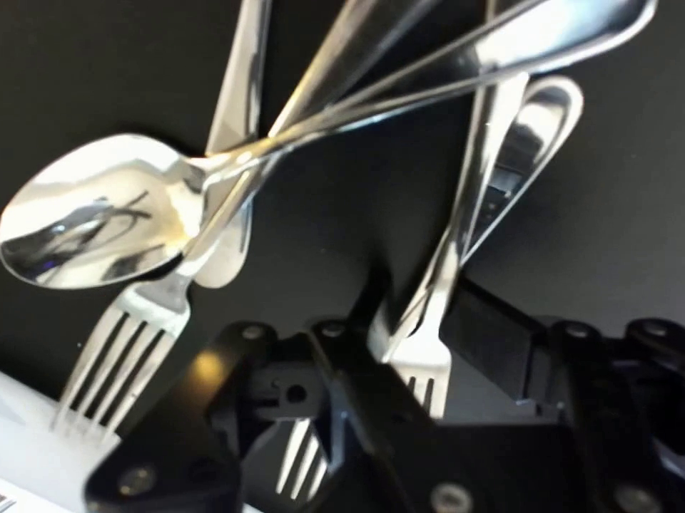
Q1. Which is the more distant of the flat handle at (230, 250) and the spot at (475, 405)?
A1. The flat handle at (230, 250)

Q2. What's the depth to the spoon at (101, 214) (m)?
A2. 0.138 m

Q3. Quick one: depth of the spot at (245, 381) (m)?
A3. 0.104 m

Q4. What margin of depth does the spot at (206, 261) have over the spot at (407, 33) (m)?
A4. 0.036 m

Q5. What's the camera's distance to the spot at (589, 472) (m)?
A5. 0.074 m

